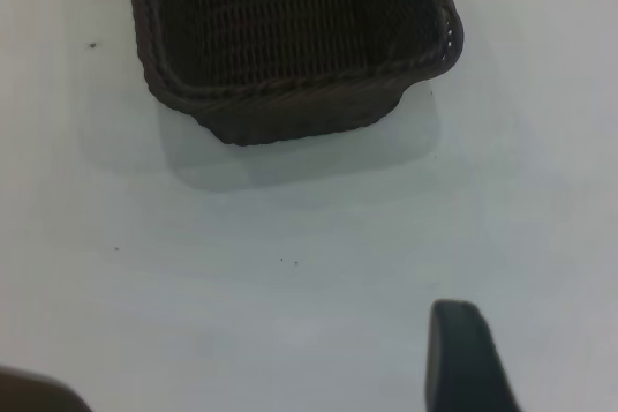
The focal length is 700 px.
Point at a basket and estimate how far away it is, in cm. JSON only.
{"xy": [291, 12], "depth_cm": 55.8}
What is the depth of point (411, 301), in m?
0.449
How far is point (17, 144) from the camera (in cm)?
48.7
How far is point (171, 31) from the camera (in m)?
0.447
